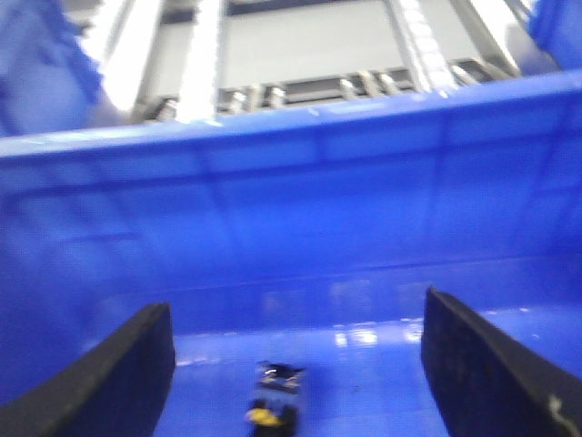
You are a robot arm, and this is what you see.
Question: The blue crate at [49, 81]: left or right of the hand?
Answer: left

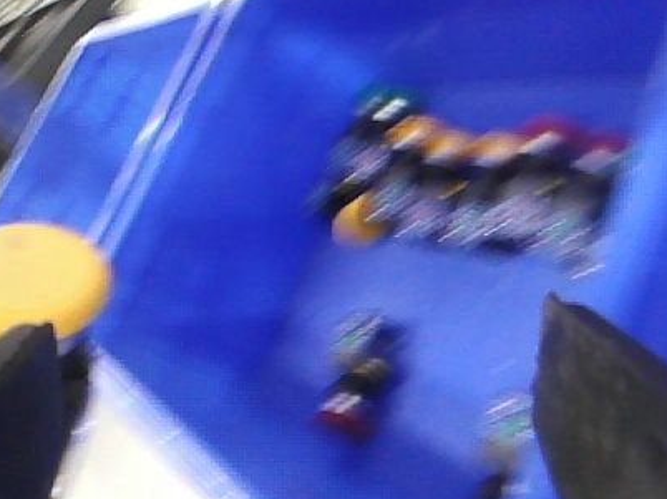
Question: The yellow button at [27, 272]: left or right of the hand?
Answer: left

